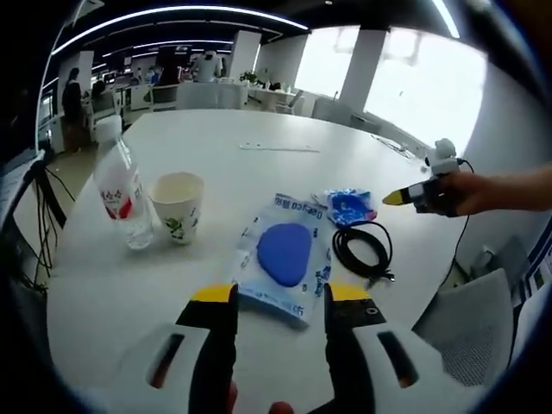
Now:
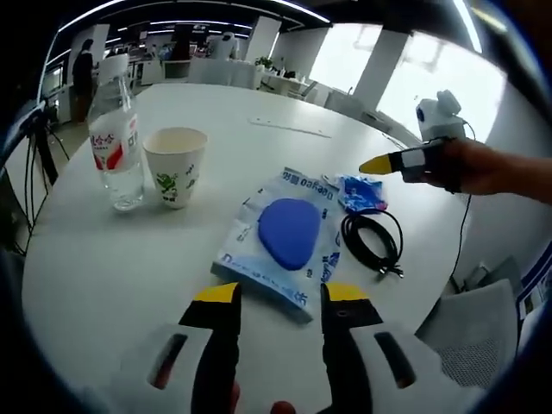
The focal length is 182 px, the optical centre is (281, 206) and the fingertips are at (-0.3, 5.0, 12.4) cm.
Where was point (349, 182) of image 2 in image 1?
[338, 198]
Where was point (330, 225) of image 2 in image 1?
[321, 242]
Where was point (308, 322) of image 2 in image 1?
[305, 329]
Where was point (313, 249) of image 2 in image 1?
[307, 266]
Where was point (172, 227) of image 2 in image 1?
[181, 261]
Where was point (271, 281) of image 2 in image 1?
[272, 298]
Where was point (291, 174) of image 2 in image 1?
[283, 199]
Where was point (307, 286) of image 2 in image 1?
[303, 299]
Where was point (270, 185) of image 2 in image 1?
[264, 212]
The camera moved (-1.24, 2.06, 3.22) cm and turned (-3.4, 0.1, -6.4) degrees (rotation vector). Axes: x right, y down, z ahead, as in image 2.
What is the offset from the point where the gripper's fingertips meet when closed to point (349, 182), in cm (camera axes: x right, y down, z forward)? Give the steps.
In image 1: (338, 198)
Lens distortion: too large to triangulate
Depth: about 32.4 cm
Right of the camera: about 12.8 cm
Down from the camera: about -4.5 cm
From the fingertips = (right, down, depth) - fingertips = (12.8, -4.5, 32.4) - (-0.3, 5.0, 12.4) = (13.1, -9.5, 20.0) cm
Between the fingers? no
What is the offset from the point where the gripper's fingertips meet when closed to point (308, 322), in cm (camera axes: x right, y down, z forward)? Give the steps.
In image 1: (305, 329)
Lens distortion: too large to triangulate
Depth: about 14.5 cm
Right of the camera: about 2.5 cm
Down from the camera: about 10.9 cm
From the fingertips = (right, down, depth) - fingertips = (2.5, 10.9, 14.5) - (-0.3, 5.0, 12.4) = (2.8, 5.9, 2.1) cm
Between the fingers? no
